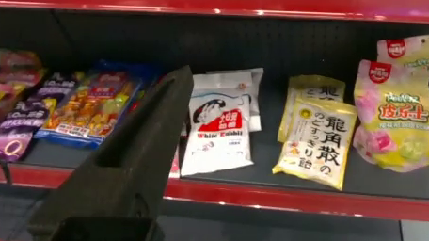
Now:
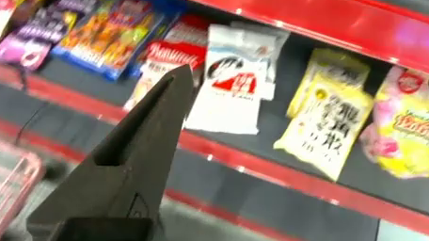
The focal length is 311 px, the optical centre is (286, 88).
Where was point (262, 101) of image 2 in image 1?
[251, 133]
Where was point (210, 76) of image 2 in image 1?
[196, 121]
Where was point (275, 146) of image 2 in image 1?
[274, 170]
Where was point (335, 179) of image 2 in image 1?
[340, 189]
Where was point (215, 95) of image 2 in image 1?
[205, 137]
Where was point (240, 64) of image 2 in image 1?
[222, 103]
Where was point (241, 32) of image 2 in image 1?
[217, 76]
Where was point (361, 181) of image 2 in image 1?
[366, 185]
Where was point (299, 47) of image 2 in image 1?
[275, 81]
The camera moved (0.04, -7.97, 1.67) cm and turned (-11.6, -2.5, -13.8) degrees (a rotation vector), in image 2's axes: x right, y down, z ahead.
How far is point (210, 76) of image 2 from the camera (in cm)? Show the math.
In image 1: (196, 121)
Lens distortion: small
Corrected for the turn = (196, 121) rotated by (11.6, 2.5, 13.8) degrees = (212, 38)
Parallax in y = 38 - 76 = -38 px
Pixels from centre = 38 - 88 = -50 px
Depth = (focal length × move down - pixels from centre × move ahead) / parallax = (311 × (-7.97) - (-50) × 1.67) / (-38) = (-2478.67 - (-83.5)) / (-38) = -2395.17 / (-38) = 63.0 cm
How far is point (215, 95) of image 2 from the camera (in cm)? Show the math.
In image 1: (205, 137)
Lens distortion: small
Corrected for the turn = (205, 137) rotated by (11.6, 2.5, 13.8) degrees = (218, 55)
Parallax in y = 55 - 95 = -40 px
Pixels from centre = 55 - 88 = -33 px
Depth = (focal length × move down - pixels from centre × move ahead) / parallax = (311 × (-7.97) - (-33) × 1.67) / (-40) = (-2478.67 - (-55.11)) / (-40) = -2423.56 / (-40) = 60.6 cm
